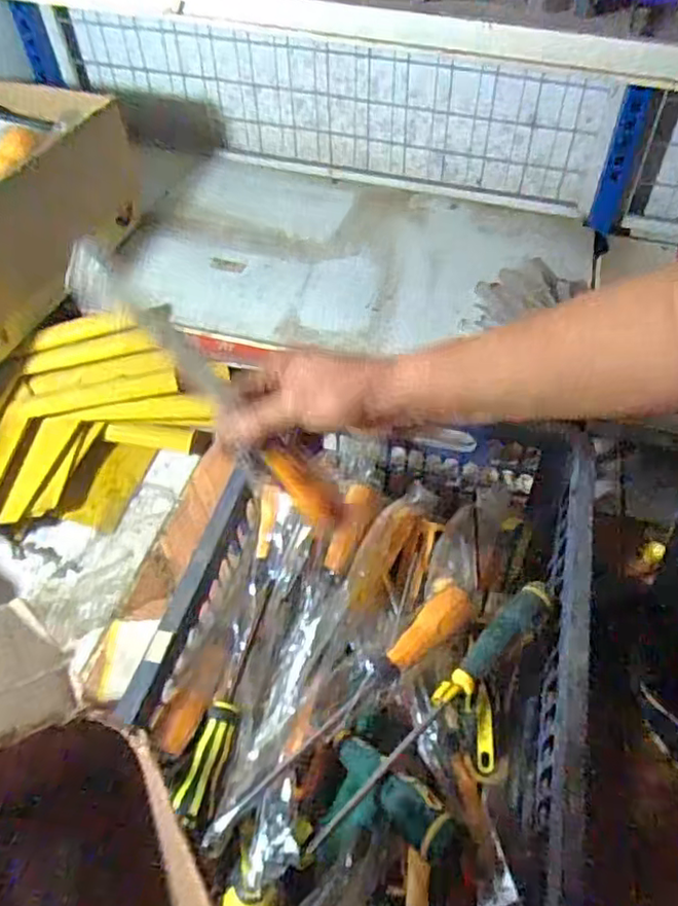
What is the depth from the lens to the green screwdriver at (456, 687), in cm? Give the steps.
Opposite edges: (548, 592), (309, 842)
Actual size parallel to the image plane: about 25.4 cm
Size in pixels = sqrt((548 - 309)^2 + (842 - 592)^2) = 346 px
Focal length: about 650 px
Distance from the camera = focal length * actual size / size in pixels = 650 * 25.4 / 346 = 47.7 cm
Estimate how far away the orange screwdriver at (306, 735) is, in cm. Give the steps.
Opposite edges: (203, 837), (474, 601)
Actual size parallel to the image plane: about 26.5 cm
Size in pixels = sqrt((474 - 203)^2 + (837 - 601)^2) = 359 px
Distance from the camera = focal length * actual size / size in pixels = 650 * 26.5 / 359 = 48.0 cm
